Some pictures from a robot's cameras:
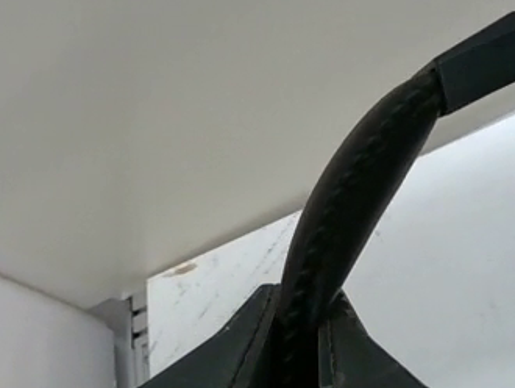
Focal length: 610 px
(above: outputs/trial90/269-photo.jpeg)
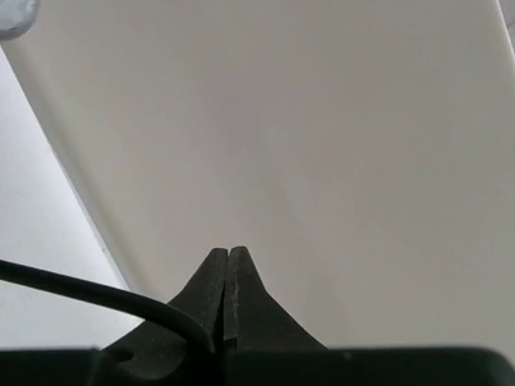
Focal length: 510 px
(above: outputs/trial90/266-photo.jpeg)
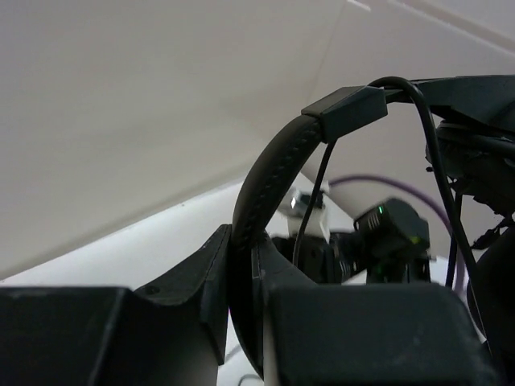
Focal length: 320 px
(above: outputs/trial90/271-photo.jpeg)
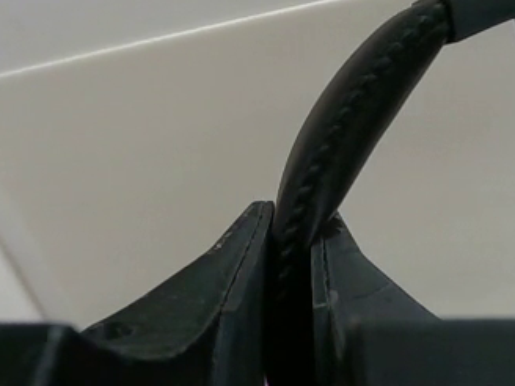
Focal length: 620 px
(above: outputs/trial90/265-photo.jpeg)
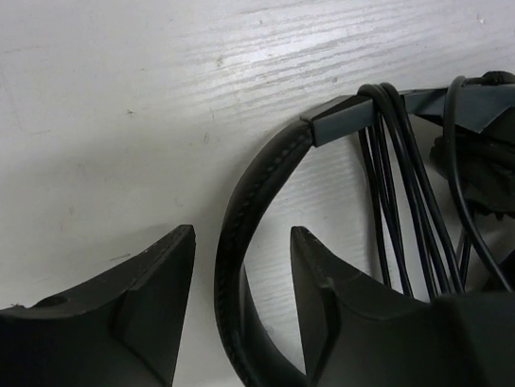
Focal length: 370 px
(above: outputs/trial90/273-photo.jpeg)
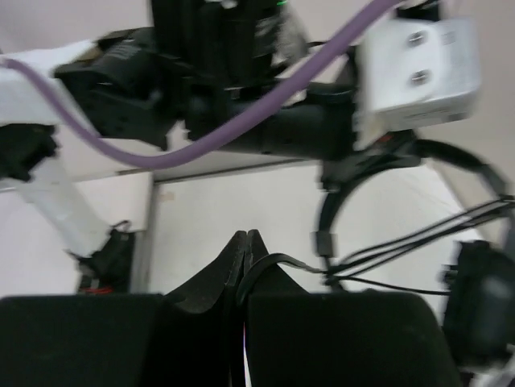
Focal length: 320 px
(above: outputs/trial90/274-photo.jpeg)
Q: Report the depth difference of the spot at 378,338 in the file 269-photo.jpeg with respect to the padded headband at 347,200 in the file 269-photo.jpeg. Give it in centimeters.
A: 43.7 cm behind.
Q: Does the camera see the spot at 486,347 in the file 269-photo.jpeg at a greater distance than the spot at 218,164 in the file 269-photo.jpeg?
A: No.
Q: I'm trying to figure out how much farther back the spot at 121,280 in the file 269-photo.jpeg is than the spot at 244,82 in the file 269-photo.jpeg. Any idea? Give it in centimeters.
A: 23.1 cm.
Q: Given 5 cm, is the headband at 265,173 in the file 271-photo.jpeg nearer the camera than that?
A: No.
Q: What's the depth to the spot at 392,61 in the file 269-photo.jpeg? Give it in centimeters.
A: Depth: 52.0 cm.
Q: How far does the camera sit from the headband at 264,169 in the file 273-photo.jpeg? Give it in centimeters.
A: It's about 13.9 cm away.
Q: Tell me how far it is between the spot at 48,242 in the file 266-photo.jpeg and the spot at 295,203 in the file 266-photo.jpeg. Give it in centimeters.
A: I get 31.4 cm.
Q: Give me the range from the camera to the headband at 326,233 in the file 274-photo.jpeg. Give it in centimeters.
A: Close to 30.8 cm.
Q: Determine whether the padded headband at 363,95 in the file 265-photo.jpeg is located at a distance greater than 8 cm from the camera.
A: Yes.
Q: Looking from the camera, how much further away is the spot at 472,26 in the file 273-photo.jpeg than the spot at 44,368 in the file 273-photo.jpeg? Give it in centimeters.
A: 12.4 cm, approximately.
